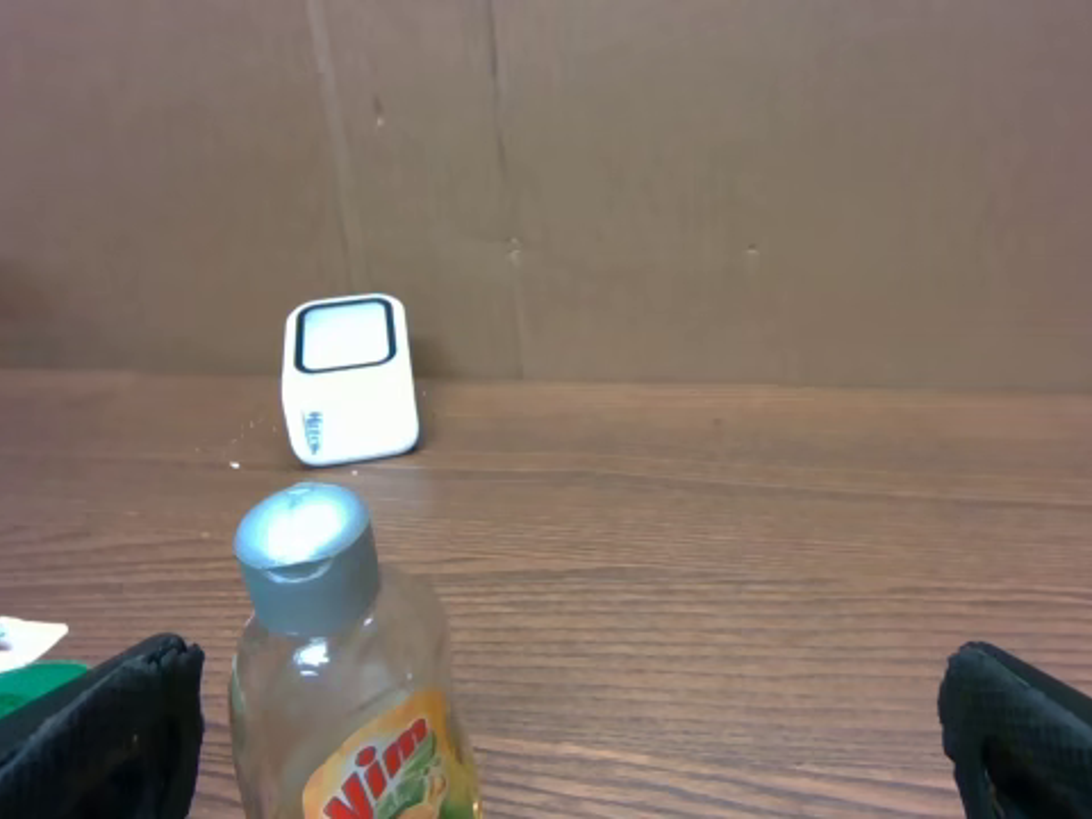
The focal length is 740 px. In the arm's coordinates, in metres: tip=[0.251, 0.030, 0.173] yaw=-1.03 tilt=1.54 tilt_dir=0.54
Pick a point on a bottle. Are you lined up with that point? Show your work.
Bottle: at (344, 681)
Where the gripper would land, going straight down: below the image
Error right in the image ≈ -0.063 m
Error up in the image ≈ 0.061 m
Image right, in the arm's axes = (cos(yaw), sin(yaw)) = (cos(-1.03), sin(-1.03)) = (0.515, -0.857)
Image up, in the arm's axes = (-sin(yaw), cos(yaw)) = (0.857, 0.515)
Move = error right × image right + error up × image up = -0.063 × (0.515, -0.857) + 0.061 × (0.857, 0.515) = (0.020, 0.085) m
Target = tip + move = (0.251, 0.030) + (0.020, 0.085) = (0.271, 0.115) m
Length of the move = √(0.020² + 0.085²) = 0.087 m
Lined up (within 0.02 m)? 0.087 ≥ 0.02, so no
